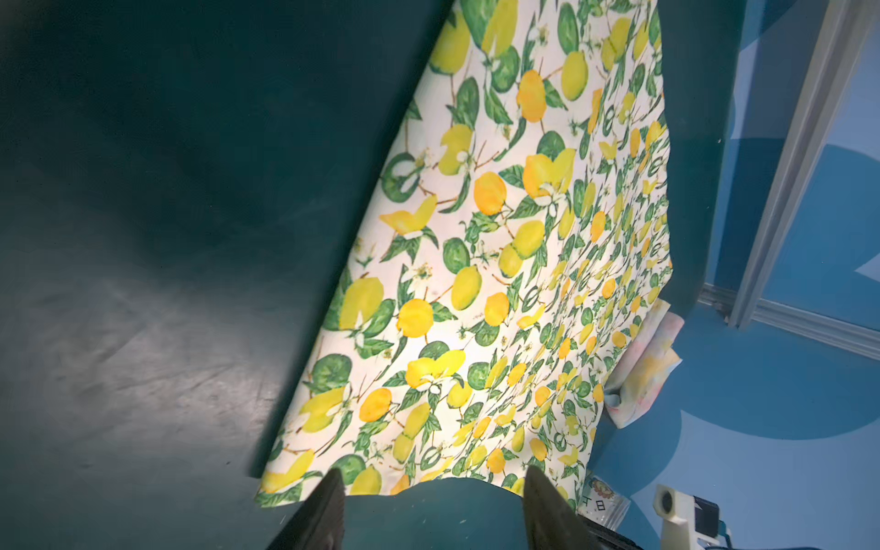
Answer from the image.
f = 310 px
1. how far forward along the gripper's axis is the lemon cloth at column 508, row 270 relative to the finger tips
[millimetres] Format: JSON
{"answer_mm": 130}
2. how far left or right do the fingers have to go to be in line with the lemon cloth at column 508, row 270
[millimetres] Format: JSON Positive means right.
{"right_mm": 50}
